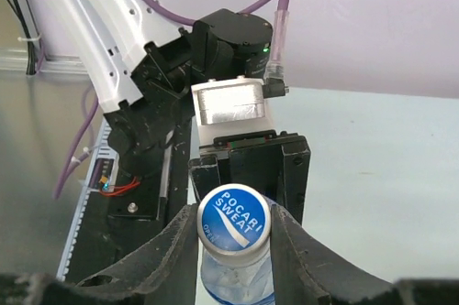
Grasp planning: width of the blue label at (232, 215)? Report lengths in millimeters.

23 millimeters

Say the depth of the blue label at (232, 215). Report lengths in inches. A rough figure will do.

5 inches

